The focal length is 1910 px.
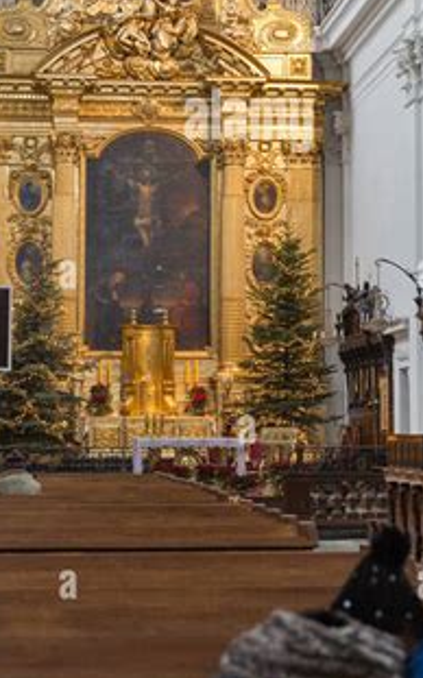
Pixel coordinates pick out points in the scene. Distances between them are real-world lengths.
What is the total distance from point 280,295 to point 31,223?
423 cm

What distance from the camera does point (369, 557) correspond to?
3445 millimetres

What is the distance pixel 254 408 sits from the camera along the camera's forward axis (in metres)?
28.7

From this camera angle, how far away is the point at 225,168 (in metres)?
30.6

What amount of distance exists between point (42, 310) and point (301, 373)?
402 cm

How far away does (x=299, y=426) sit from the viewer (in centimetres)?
2873

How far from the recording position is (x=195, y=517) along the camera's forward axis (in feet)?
27.8

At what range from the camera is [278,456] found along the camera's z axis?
25.4 meters

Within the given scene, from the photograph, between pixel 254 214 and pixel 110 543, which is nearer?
pixel 110 543

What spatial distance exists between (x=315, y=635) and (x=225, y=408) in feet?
86.7

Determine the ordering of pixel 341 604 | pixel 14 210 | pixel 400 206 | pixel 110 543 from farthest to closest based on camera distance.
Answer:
pixel 14 210
pixel 400 206
pixel 110 543
pixel 341 604

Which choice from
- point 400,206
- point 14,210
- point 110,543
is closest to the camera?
point 110,543

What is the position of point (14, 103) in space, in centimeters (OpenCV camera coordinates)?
(-317, -377, 3045)

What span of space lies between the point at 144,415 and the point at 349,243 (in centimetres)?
450

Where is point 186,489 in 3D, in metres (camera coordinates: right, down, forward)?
(-0.17, 1.03, 13.23)

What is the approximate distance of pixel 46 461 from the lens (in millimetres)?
26174

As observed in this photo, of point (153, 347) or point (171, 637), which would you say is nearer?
point (171, 637)

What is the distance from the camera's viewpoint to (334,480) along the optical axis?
66.7ft

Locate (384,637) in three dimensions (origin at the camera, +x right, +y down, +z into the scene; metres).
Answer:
(0.27, 0.46, 3.01)

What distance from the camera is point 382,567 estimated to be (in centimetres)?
337

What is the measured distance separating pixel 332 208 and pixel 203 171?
2218 mm

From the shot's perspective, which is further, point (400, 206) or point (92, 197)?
point (92, 197)

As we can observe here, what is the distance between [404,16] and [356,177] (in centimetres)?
542
